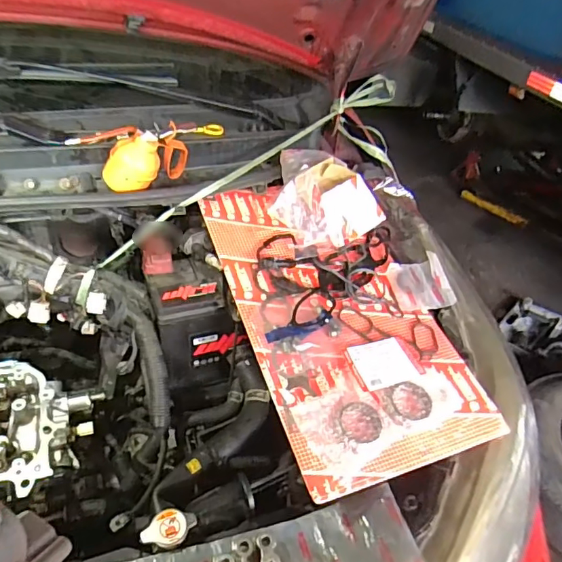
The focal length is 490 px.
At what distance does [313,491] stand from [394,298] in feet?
1.082

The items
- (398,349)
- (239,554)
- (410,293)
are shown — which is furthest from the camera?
(410,293)

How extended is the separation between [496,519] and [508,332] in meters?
1.834

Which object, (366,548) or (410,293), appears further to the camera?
(410,293)

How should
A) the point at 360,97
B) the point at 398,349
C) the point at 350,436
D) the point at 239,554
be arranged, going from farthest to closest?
1. the point at 360,97
2. the point at 398,349
3. the point at 350,436
4. the point at 239,554

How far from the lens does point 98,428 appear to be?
0.884m

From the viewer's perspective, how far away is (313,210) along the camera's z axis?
81.4 centimetres

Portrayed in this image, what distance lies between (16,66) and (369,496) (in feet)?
2.852

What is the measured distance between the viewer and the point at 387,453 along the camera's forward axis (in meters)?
0.597

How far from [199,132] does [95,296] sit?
356mm

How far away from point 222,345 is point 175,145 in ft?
1.104

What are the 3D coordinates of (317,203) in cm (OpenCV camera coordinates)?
(6.1, -12.8, 81.1)

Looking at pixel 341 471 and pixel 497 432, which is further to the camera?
pixel 497 432

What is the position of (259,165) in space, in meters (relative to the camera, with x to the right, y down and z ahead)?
(-0.039, -0.211, 0.892)

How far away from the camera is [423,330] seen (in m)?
0.746

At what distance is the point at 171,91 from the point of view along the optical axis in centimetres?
92.3

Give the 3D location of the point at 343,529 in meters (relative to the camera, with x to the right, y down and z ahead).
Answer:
(0.072, 0.290, 0.572)

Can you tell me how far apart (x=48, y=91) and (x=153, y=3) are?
0.251 metres

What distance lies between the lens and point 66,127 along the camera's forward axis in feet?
2.708

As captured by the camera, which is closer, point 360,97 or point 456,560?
point 456,560

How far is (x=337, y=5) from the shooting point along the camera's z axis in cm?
81.5

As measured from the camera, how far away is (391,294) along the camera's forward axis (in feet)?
2.543

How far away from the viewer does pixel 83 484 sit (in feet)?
2.864
